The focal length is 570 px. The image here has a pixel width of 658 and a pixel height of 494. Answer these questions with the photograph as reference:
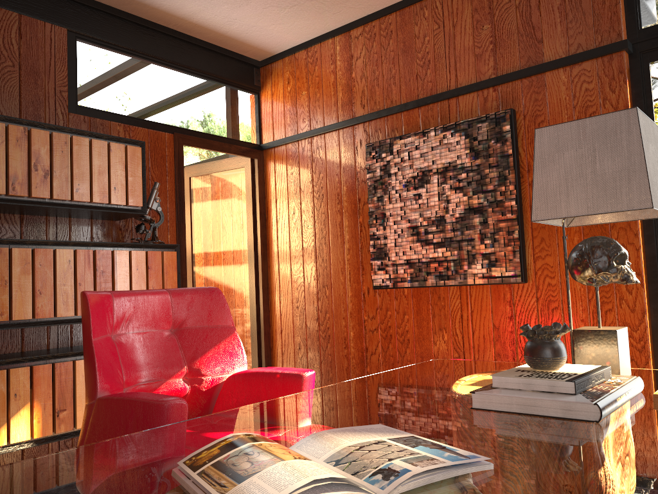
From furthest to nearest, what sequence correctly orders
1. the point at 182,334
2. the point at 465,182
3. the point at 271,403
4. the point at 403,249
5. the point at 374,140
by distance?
1. the point at 374,140
2. the point at 403,249
3. the point at 465,182
4. the point at 182,334
5. the point at 271,403

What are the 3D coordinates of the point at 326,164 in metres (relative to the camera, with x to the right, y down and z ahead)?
(-0.02, -0.53, 3.69)

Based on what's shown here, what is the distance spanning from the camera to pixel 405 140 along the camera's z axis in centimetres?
323

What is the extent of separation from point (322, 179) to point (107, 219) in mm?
1346

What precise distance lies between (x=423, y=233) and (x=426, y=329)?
0.53 metres

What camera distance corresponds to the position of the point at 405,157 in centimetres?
321

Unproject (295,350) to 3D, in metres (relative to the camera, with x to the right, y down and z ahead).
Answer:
(-0.23, 0.69, 3.83)

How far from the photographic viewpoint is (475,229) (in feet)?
9.61

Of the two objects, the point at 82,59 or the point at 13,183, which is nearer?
the point at 13,183

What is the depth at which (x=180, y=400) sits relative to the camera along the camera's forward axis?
59.2 inches

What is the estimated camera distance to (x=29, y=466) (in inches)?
40.1

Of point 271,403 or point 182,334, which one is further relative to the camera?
point 182,334

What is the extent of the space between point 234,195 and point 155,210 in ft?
3.49

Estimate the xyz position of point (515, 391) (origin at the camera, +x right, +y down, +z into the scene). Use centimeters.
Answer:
(42, 33, 130)

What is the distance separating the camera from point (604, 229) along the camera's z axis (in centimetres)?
259

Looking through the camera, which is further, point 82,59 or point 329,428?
point 82,59

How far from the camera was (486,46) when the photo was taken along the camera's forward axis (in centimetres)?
299

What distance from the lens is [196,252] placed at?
4315 millimetres

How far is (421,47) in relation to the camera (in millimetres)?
3248

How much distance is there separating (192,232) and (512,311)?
2497 mm

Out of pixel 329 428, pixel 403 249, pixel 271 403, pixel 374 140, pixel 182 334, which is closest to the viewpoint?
pixel 329 428

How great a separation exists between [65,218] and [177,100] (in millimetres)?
1082

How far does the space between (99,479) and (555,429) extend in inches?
32.6
